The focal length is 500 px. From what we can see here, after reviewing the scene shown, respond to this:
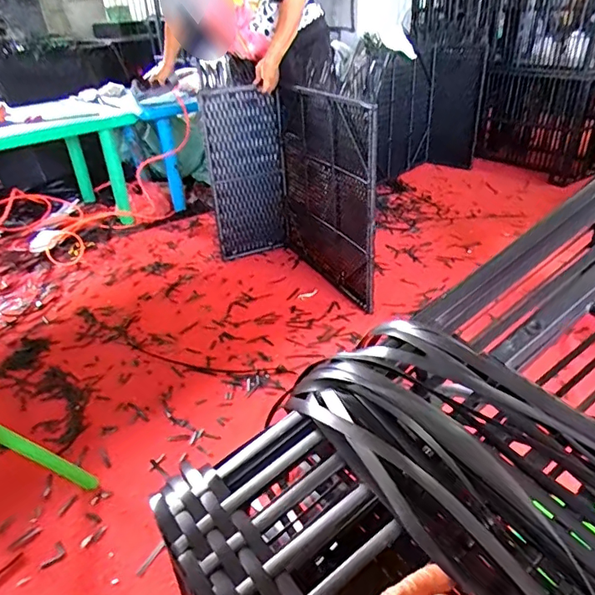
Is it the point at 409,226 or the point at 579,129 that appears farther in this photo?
the point at 579,129

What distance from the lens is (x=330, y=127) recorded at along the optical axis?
4.838 feet

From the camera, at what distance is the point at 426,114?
2632 millimetres

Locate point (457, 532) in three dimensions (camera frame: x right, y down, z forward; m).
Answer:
(0.086, 0.126, 0.267)

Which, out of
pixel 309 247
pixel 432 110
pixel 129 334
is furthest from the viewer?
pixel 432 110

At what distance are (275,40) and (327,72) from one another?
0.33 metres

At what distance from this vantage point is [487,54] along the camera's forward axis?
250.5 cm

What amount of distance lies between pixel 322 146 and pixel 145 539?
1.24m

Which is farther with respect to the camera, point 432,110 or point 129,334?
point 432,110

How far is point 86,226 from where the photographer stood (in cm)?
213.6

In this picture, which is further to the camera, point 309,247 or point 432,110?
point 432,110

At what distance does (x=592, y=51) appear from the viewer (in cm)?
224.2

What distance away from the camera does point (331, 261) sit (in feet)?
5.71

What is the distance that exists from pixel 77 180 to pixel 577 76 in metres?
2.45

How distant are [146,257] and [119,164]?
54.6cm

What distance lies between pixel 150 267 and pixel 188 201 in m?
0.62

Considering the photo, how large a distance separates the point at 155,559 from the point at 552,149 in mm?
2539

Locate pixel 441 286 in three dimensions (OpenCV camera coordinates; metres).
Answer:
(0.486, -0.038, 1.678)

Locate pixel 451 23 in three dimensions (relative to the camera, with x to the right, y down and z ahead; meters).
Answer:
(0.784, -1.391, 2.530)

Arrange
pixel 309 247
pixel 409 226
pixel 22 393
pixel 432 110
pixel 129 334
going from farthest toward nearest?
pixel 432 110, pixel 409 226, pixel 309 247, pixel 129 334, pixel 22 393

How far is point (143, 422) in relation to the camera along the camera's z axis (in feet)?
3.87

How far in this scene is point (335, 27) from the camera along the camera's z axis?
2593 mm

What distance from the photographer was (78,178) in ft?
8.24
